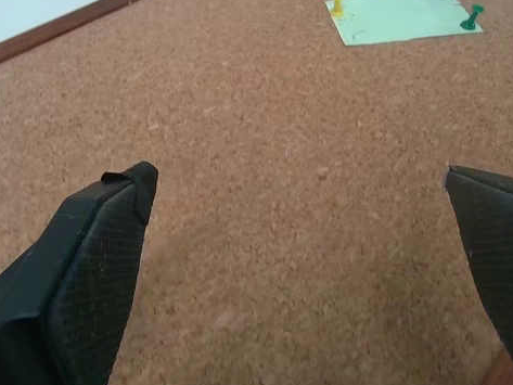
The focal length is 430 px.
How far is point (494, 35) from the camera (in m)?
0.220
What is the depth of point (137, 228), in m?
0.093
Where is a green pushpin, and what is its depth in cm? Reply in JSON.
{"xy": [469, 24], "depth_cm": 22.4}
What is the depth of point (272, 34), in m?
0.234
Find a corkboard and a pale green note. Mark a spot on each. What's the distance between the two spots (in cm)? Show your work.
Corkboard: pixel (305, 273), depth ≈ 13.6 cm
Pale green note: pixel (401, 15), depth ≈ 23.8 cm
Gap in the image plane ≈ 12.9 cm
Depth gap = 23.8 − 13.6 = 10.2 cm
Straight-line distance = √(gap in the image plane² + depth gap²) = √(12.9² + 10.2²) = 16.4 cm
